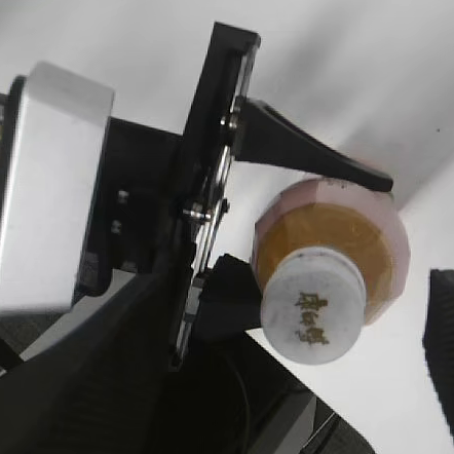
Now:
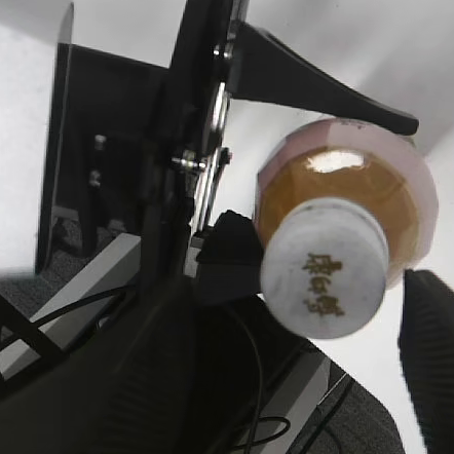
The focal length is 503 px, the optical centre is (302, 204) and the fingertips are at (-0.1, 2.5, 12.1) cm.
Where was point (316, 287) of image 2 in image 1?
[306, 320]
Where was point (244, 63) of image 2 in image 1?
[247, 133]
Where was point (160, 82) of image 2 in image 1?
[175, 147]
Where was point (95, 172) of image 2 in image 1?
[116, 221]
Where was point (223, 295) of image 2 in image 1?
[219, 332]
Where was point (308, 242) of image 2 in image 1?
[300, 284]
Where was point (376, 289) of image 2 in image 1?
[355, 323]
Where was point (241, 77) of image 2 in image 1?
[244, 144]
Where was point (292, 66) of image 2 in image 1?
[287, 135]
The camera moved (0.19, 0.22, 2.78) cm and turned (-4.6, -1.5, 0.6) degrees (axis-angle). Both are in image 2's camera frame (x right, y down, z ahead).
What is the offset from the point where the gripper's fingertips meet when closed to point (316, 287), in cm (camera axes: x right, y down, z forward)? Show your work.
Match in image 1: (306, 320)
Lens distortion: small
With the camera's turn undone = (306, 320) rotated by (4.6, 1.5, -0.6) degrees = (320, 278)
Shift in y = 278 − 287 = -9 px, too small to triangulate
Depth ≈ 10.7 cm
Right of the camera = (x − centre x) × depth / focal length = (316 − 302) × 10.7 / 503 = 0.3 cm
Down from the camera = (y − centre y) × depth / focal length = (287 − 204) × 10.7 / 503 = 1.8 cm
From the fingertips = (right, down, depth) − fingertips = (0.3, 1.8, 10.7) − (-0.1, 2.5, 12.1) = (0.4, -0.7, -1.4) cm
Is that point where the fingertips would close? maybe
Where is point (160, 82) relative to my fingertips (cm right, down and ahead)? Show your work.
Match in image 1: (175, 147)
Lens distortion: small
With the camera's turn undone = (175, 147) rotated by (4.6, 1.5, -0.6) degrees = (187, 107)
Shift in x = 187 − 160 = 27 px
Pixels from centre = 187 − 302 = -115 px
Depth = (focal length × move right − pixels from centre × move ahead) / shift = (503 × 0.19 − (-115) × 2.78) / 27 = (95.57 − (-319.7)) / 27 = 415.27 / 27 = 15.4 cm
Right of the camera = (x − centre x) × depth / focal length = (160 − 302) × 15.4 / 503 = -4.3 cm
Down from the camera = (y − centre y) × depth / focal length = (82 − 204) × 15.4 / 503 = -3.7 cm
From the fingertips = (right, down, depth) − fingertips = (-4.3, -3.7, 15.4) − (-0.1, 2.5, 12.1) = (-4.2, -6.2, 3.3) cm
Is that point where the fingertips would close? no
